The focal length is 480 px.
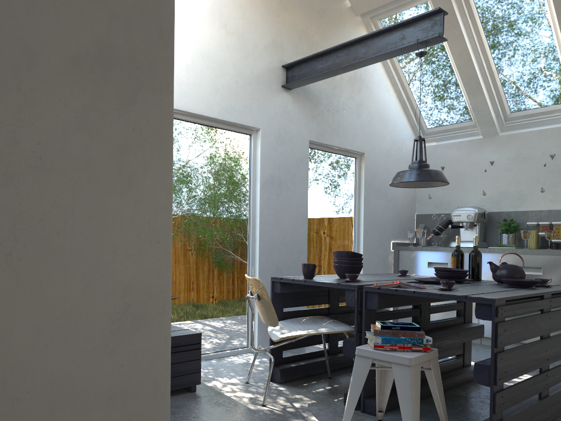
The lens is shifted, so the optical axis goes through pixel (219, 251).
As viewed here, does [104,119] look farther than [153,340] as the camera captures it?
No

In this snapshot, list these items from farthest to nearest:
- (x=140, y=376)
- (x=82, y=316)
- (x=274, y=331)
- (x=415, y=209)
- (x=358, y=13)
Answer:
(x=415, y=209) > (x=358, y=13) > (x=274, y=331) > (x=140, y=376) > (x=82, y=316)

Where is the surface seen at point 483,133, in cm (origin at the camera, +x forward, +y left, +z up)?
(564, -310, 139)

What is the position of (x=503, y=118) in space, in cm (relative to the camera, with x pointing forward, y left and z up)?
(549, -325, 152)

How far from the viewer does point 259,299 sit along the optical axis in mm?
3181

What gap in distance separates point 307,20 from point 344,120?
1118 mm

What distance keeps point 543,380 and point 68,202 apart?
284 centimetres

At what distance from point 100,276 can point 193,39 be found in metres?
3.05

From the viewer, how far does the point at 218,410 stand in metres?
2.97

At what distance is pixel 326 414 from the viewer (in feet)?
9.69

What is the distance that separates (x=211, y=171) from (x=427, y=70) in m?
3.19

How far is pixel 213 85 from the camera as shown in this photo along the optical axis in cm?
417

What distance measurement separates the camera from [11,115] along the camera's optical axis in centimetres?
143

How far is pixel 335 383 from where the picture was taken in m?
3.61

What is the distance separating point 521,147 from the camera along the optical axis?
5364 millimetres

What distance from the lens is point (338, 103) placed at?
5.26 m

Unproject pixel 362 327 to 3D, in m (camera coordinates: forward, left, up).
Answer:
(2.98, -0.88, -0.47)

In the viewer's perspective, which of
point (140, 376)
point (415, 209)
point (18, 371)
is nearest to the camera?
point (18, 371)

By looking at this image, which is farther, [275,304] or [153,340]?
[275,304]

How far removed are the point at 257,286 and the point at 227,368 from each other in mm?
1118

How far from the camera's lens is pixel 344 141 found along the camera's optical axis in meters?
5.34

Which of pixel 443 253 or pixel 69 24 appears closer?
pixel 69 24

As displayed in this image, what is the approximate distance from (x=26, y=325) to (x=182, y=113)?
9.64ft
